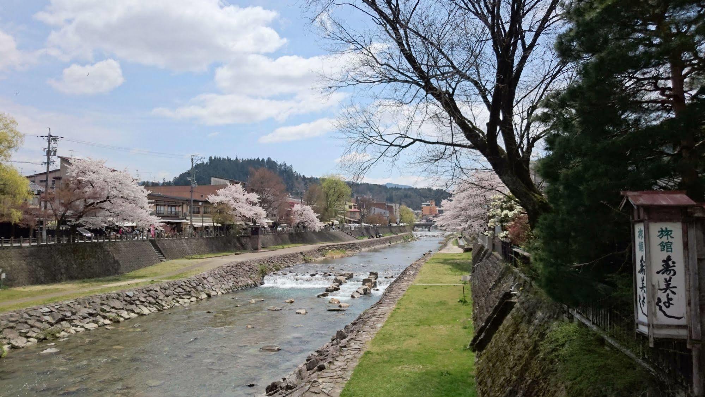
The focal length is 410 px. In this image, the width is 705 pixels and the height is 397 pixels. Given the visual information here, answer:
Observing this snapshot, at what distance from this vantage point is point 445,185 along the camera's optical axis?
9.40 metres

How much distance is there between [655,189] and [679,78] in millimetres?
1432

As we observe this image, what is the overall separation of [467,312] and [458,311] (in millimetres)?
324

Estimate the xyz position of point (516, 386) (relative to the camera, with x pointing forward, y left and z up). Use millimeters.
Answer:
(6117, -2424, -2782)

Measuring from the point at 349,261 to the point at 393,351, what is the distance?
36.0m

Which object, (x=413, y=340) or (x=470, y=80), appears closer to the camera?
(x=470, y=80)

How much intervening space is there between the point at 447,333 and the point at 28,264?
23.3 meters

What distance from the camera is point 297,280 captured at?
105 feet

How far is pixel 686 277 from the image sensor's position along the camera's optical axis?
12.2 feet

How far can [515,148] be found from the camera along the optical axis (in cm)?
809

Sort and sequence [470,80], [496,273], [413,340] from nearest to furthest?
[470,80], [413,340], [496,273]

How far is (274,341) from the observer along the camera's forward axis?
16.0 metres

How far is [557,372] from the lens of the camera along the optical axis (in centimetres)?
521

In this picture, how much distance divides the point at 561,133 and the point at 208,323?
1764 centimetres

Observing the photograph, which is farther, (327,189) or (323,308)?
(327,189)

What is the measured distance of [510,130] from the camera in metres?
8.23

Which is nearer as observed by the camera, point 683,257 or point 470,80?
point 683,257

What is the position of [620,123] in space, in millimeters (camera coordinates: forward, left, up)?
(5348, -3472, 975)

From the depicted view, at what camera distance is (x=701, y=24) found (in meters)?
4.78

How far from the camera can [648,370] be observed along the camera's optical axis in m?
4.19

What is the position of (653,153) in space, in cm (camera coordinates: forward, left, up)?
(505, -369, 55)

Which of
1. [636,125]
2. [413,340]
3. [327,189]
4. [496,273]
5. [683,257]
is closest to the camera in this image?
[683,257]

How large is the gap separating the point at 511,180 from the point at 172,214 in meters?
52.7
